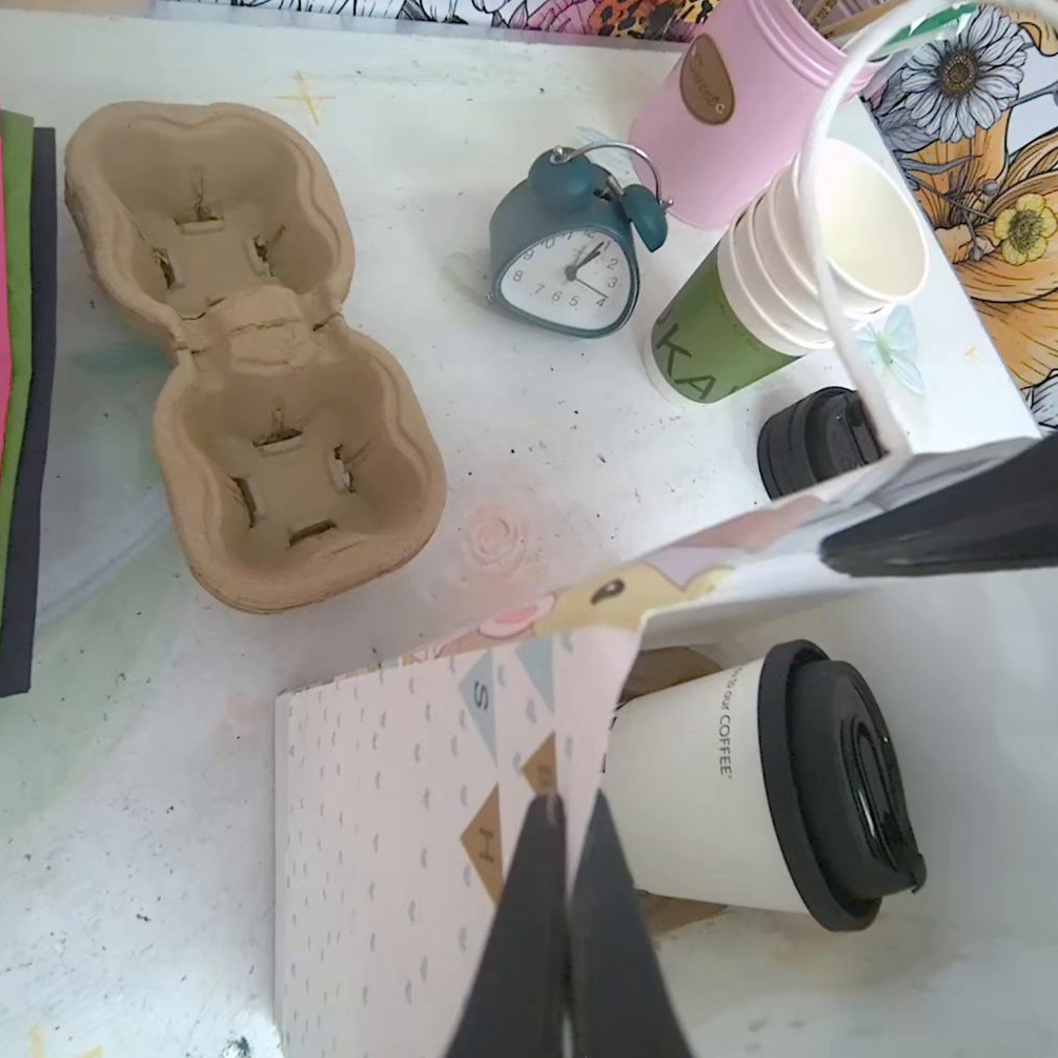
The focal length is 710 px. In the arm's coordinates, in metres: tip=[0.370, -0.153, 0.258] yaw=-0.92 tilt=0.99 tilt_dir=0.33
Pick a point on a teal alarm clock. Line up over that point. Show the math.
Teal alarm clock: pixel (564, 253)
Spot straight below the gripper: (307, 821)
Gap right in the image ≈ 0.086 m
Gap up in the image ≈ 0.254 m
Image right, in the arm's axes = (cos(yaw), sin(yaw)) = (cos(-0.92), sin(-0.92)) = (0.606, -0.796)
Image up, in the arm's axes = (-sin(yaw), cos(yaw)) = (0.796, 0.606)
Move = gap right * image right + gap up * image up = 0.086 * (0.606, -0.796) + 0.254 * (0.796, 0.606) = (0.254, 0.085) m
Target = tip + move = (0.370, -0.153) + (0.254, 0.085) = (0.624, -0.068) m
Distance to move = sqrt(0.254^2 + 0.085^2) = 0.268 m
Lined up before the move (within 0.02 m)? 0.268 >= 0.02, so no
